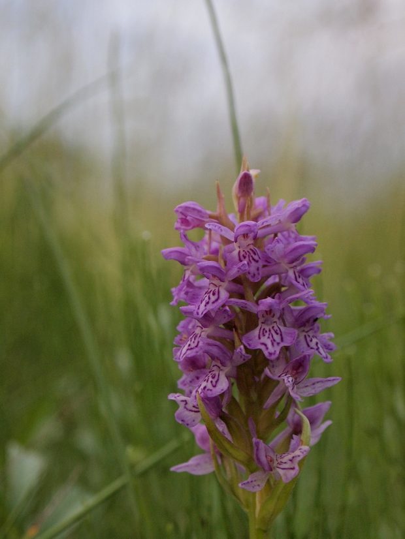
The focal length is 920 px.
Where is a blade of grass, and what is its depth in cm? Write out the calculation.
Location: (85, 337)
Endpoints: (30, 183), (134, 523)
Apparent span = sqrt((134 - 30)**2 + (523 - 183)**2) = 356 px
Physical span ~ 10.0 cm
Depth = focal length * physical span / apparent span = 920 * 10.0 / 356 = 25.8 cm
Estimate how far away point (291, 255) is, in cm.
21.8
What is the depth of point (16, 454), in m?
0.333
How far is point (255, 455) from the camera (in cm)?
21.2
